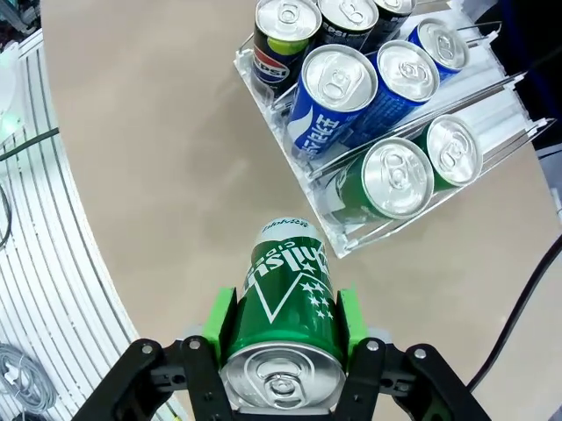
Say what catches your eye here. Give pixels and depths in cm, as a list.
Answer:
- green can [285,307]: 11.4 cm

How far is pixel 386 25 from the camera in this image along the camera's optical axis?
239 mm

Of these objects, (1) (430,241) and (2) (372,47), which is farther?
(1) (430,241)

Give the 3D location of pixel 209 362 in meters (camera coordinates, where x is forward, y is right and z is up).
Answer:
(0.095, -0.023, -0.047)

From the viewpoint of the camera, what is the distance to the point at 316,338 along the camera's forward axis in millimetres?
102

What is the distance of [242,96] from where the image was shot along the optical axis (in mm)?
331

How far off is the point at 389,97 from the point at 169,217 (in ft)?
0.788

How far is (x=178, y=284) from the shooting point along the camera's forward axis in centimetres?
31.4

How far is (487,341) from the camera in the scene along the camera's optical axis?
338 mm

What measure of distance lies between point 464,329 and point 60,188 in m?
0.631

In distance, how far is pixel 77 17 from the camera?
1.045ft

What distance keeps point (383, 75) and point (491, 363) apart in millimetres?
402

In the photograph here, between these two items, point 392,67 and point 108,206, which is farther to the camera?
point 108,206

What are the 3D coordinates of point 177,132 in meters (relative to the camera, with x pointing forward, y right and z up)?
(0.323, -0.110, 0.095)

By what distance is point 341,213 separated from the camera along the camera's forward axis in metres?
0.263

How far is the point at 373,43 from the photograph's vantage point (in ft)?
0.862

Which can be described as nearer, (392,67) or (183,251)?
(392,67)

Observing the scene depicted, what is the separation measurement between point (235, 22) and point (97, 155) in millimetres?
231
